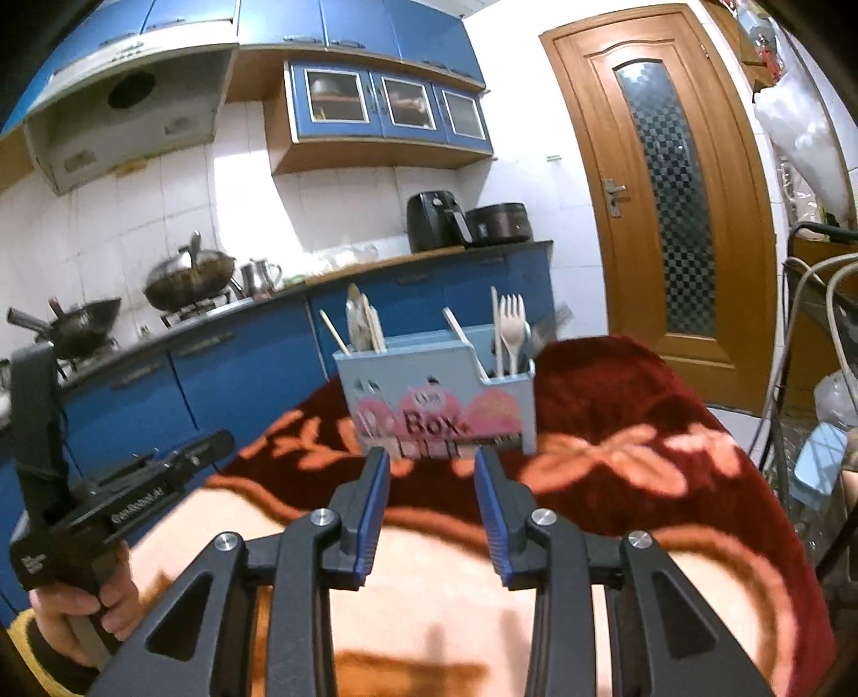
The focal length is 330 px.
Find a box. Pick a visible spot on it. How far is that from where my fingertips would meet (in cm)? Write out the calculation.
Where the fingertips would meet: at (432, 462), depth ≈ 12.9 cm
Box: at (418, 398), depth ≈ 29.7 cm
Forward = object depth - fingertip depth = 29.7 - 12.9 = 16.8 cm
Right of the fingertips ≈ -1.2 cm
Down from the fingertips ≈ -1.3 cm
Total distance = √(forward² + right² + down²) = √(16.8² + (-1.2)² + (-1.3)²) = 16.9 cm
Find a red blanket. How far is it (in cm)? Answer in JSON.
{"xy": [633, 453], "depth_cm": 23.6}
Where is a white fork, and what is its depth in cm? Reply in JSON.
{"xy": [510, 313], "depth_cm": 31.7}
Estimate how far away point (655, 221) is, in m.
1.059
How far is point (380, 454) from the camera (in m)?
0.114
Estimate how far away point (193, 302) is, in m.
0.756
